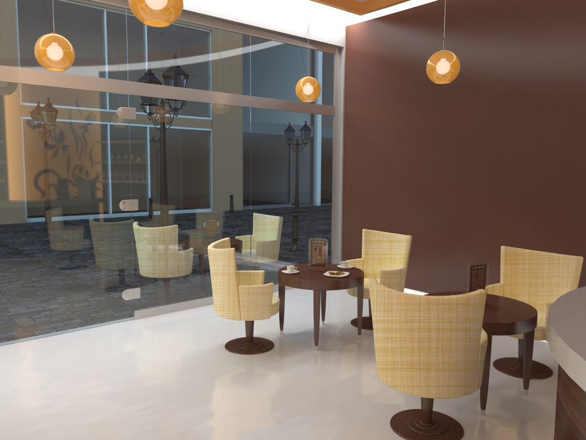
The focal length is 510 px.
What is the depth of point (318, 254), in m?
5.159
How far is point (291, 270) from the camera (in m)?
5.025
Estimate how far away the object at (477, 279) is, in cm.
388.2
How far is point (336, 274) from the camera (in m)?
4.955
